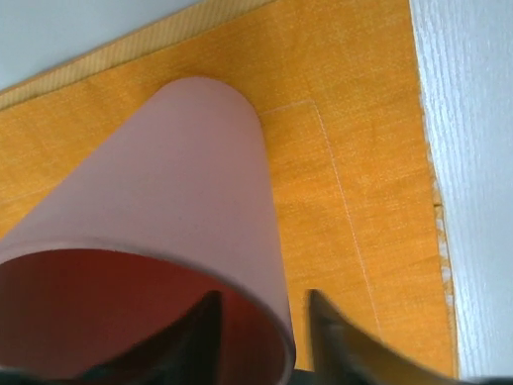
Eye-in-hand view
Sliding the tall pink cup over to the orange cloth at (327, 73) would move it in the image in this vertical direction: up.
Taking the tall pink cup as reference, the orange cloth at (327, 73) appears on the right side in the photo.
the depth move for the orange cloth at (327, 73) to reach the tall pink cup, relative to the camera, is closer
